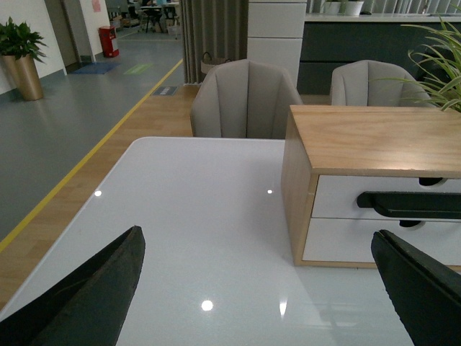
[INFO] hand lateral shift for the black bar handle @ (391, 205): Right 21.8 cm.
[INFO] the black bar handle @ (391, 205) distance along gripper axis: 25.0 cm.
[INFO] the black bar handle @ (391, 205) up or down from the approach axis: Down.
